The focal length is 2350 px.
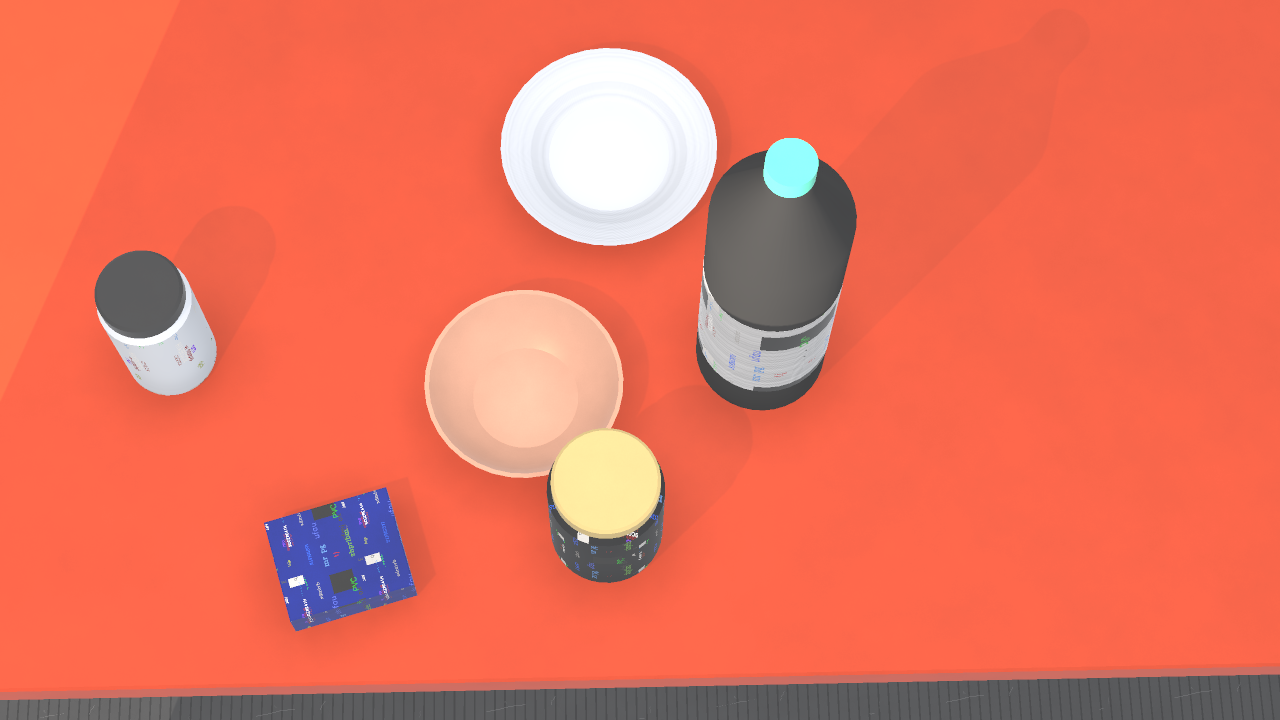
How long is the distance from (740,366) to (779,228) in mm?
192

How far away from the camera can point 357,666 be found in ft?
5.021

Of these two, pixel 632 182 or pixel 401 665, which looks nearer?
pixel 401 665

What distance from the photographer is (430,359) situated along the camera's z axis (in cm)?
156.4

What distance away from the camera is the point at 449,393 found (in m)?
1.576

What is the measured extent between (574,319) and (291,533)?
237 mm

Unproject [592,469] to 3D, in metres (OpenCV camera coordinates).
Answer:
(-0.029, 0.068, 1.452)

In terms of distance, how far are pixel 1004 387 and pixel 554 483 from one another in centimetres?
34.1

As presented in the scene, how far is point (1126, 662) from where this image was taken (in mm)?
1536

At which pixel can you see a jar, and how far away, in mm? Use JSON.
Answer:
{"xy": [155, 322], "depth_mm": 1476}

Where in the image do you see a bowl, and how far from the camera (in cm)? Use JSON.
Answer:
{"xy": [521, 381], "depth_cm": 159.2}

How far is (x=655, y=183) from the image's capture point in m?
1.642

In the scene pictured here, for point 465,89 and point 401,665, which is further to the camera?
point 465,89

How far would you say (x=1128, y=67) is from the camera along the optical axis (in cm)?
168.0

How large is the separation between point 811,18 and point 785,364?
1.021ft

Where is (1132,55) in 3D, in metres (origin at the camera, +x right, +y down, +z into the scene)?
(0.353, -0.218, 1.683)

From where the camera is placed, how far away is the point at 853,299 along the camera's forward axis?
161.9 cm

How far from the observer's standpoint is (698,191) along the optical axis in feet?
5.323
